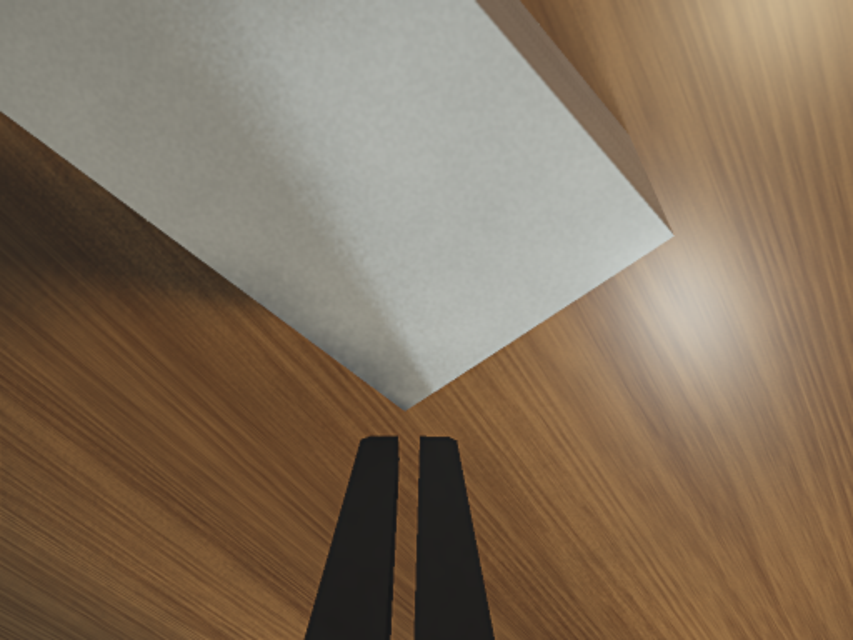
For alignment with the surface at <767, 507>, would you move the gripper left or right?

Right.

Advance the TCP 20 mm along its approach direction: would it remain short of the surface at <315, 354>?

Yes.

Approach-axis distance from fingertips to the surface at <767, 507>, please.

31 mm.

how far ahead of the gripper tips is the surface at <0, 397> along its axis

39 mm.

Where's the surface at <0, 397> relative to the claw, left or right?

Left.

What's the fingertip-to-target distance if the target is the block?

59 mm.

